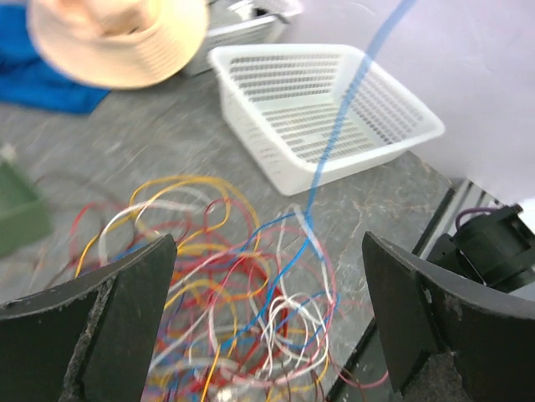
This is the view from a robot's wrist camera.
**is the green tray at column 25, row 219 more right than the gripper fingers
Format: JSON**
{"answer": false}

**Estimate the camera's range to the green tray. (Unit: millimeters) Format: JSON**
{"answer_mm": 306}

